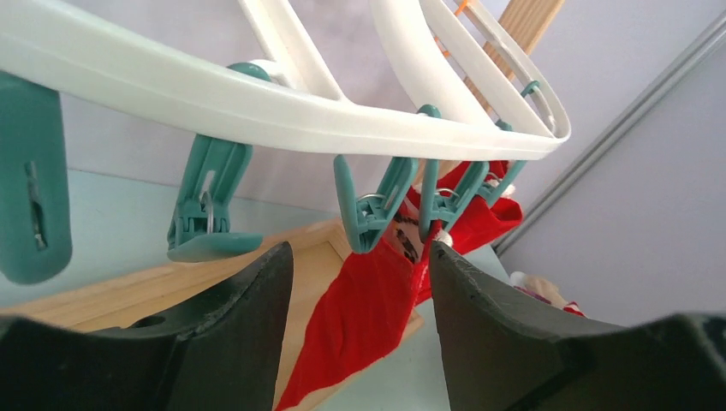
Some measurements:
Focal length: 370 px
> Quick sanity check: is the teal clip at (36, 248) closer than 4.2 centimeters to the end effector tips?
no
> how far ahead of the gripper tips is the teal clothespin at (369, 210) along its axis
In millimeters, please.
12
